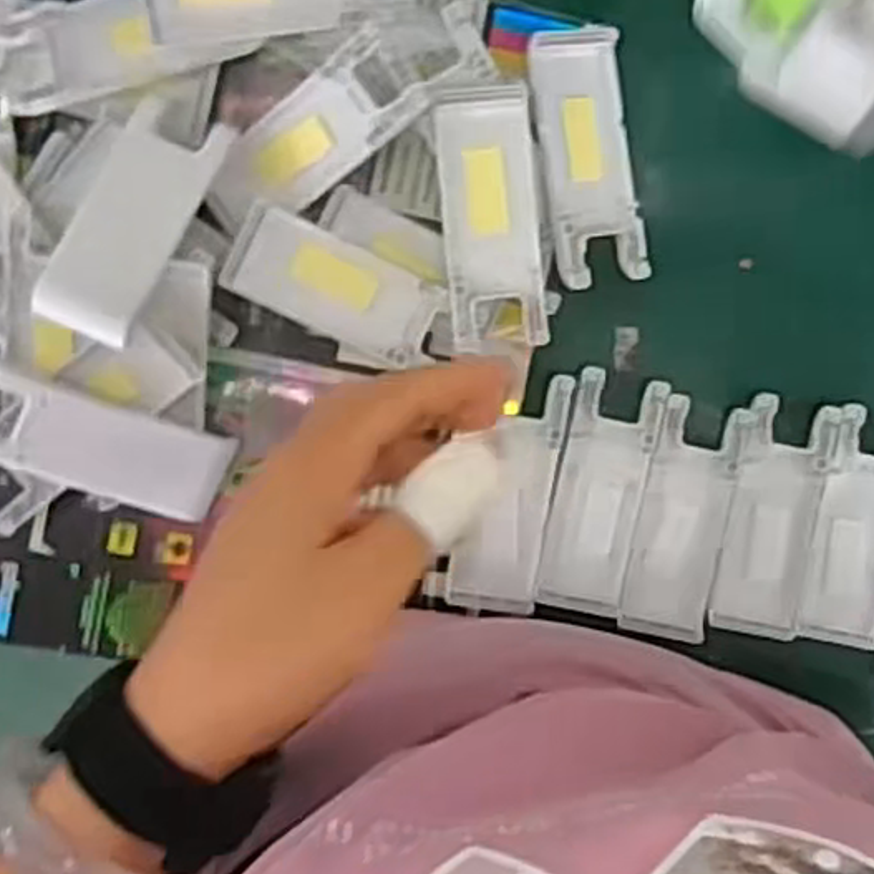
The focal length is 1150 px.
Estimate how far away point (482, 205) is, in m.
0.470
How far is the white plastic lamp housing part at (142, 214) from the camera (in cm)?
45.5
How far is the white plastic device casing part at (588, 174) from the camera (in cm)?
49.2
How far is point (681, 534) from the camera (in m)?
0.508
